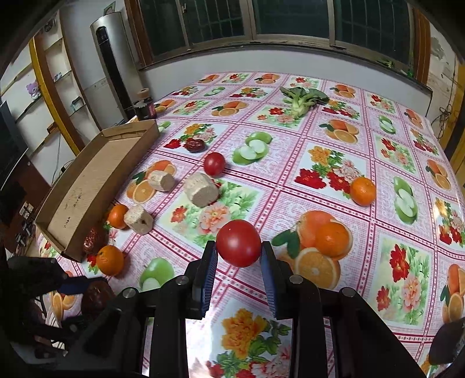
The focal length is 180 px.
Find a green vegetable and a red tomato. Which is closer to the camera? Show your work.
Green vegetable: at (302, 99), depth ~ 32.0 cm
Red tomato: at (238, 239), depth ~ 10.7 cm
Depths: 10.7 < 32.0
Closer: red tomato
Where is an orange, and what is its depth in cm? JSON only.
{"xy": [362, 188], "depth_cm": 16.5}
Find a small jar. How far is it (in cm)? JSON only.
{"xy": [144, 108], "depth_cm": 37.6}
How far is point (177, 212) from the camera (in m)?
0.209
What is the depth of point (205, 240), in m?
0.181
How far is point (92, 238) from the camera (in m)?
0.172
